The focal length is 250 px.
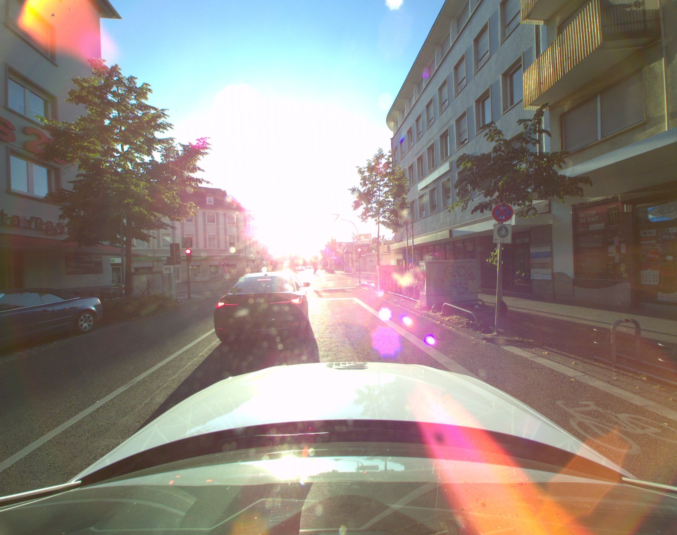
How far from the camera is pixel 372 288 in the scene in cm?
1658

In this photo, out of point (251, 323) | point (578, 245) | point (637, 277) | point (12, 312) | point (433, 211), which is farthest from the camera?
point (433, 211)

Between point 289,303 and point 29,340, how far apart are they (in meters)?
6.07

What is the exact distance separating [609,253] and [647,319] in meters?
4.52

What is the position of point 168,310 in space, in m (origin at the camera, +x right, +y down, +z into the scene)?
(-7.45, 1.86, 10.82)

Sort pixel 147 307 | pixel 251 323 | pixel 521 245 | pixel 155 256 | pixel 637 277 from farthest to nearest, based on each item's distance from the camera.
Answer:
pixel 155 256 → pixel 521 245 → pixel 147 307 → pixel 637 277 → pixel 251 323

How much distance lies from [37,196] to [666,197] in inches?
831

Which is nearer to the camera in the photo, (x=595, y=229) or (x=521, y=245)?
(x=595, y=229)

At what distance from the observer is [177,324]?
7644 mm

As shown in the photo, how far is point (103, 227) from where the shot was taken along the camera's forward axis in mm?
9934

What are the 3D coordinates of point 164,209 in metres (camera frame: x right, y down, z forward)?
(-6.84, -2.14, 9.68)

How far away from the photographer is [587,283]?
8.27 m

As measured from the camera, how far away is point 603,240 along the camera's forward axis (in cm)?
778

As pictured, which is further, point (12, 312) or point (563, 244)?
point (563, 244)

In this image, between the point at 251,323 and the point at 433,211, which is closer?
the point at 251,323

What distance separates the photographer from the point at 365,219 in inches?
639

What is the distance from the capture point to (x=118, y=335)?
6590mm

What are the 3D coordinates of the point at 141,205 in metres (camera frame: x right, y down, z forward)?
(-7.46, -2.19, 9.38)

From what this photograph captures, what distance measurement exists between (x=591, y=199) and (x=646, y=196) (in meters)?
1.62

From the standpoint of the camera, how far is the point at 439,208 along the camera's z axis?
680 inches

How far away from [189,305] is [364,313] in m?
9.35

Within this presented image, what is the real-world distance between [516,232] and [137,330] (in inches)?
599

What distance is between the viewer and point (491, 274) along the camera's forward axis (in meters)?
13.4
